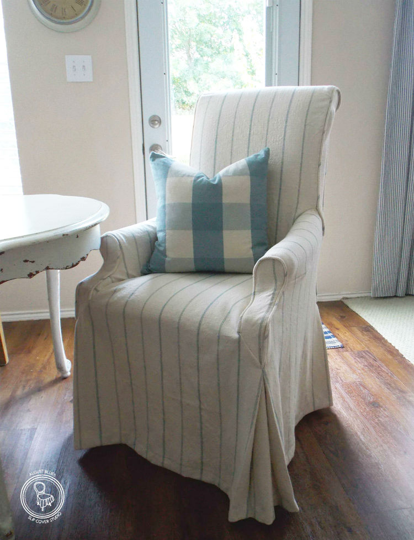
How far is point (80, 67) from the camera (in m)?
2.021
